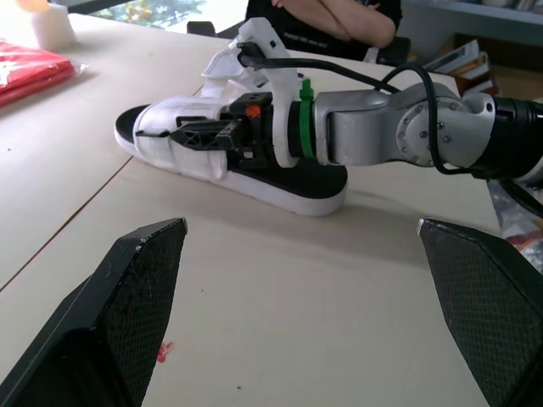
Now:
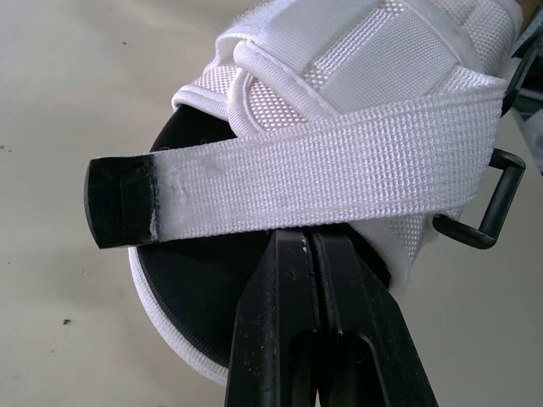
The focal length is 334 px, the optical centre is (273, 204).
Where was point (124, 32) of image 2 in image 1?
[251, 219]
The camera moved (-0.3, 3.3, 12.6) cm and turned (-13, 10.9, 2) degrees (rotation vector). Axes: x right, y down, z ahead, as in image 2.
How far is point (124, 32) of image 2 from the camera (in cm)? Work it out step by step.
Match in image 1: (251, 219)
Lens distortion: small
Corrected for the turn = (251, 219) rotated by (13, -10.9, -2) degrees = (184, 144)
Disparity in y = 144 - 32 = 112 px
Pixels from centre = 144 - 204 = -60 px
Depth = (focal length · move down - pixels from centre · move ahead) / disparity = (334 · 3.3 - (-60) · 12.6) / 112 = (1102.2 - (-756)) / 112 = 1858.2 / 112 = 16.6 cm
